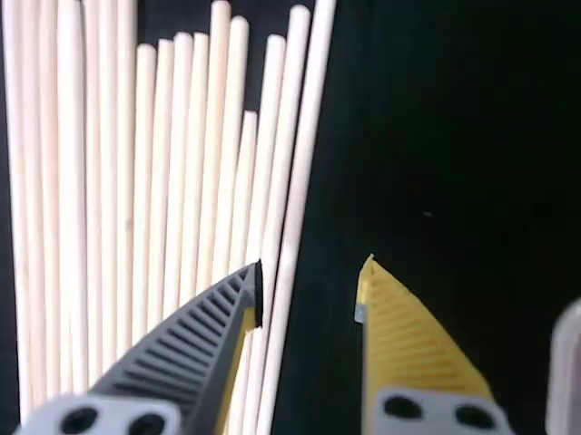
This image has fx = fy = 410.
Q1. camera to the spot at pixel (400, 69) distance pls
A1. 122 millimeters

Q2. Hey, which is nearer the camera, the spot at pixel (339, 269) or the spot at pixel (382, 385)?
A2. the spot at pixel (382, 385)

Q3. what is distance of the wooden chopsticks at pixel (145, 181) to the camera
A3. 138 millimeters

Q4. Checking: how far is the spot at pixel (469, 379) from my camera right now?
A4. 83 millimeters

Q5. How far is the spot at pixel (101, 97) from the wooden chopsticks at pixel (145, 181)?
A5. 29 millimeters

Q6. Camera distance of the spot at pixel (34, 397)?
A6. 165 millimeters

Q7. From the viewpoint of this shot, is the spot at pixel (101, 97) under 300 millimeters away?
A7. yes

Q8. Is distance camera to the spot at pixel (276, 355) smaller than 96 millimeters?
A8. no

